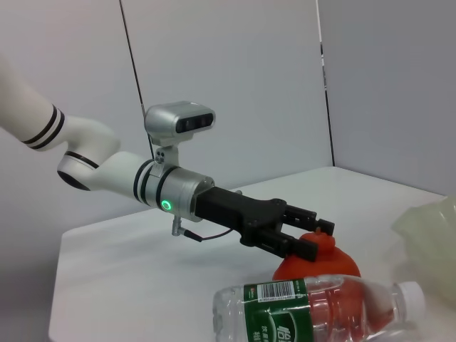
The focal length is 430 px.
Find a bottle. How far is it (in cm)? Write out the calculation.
Position in the image: (323, 308)
Endpoints: (213, 308), (425, 308)
Apparent size = 425 - 213 = 212 px
Actual size ≈ 17.3 cm
Distance from the camera = focal length * actual size / apparent size = 430 * 17.3 / 212 = 35.1 cm
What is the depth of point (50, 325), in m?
0.481
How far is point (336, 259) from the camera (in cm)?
42.4
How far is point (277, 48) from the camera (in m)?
0.883
